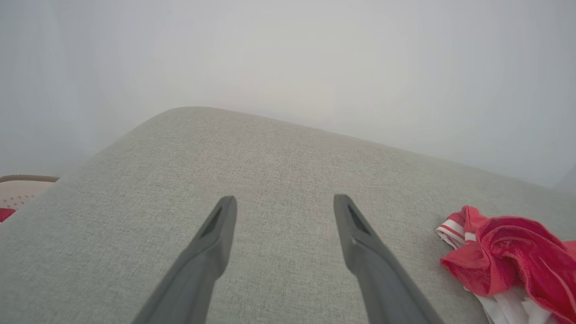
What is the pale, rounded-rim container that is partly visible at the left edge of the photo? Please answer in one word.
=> Basket
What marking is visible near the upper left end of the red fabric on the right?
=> White stripes are visible near that end of the red fabric.
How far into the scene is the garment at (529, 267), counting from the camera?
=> 6.8 inches
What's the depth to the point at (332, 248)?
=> 8.9 inches
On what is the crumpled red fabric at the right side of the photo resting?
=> The crumpled red fabric is resting on white fabric and a grey surface.
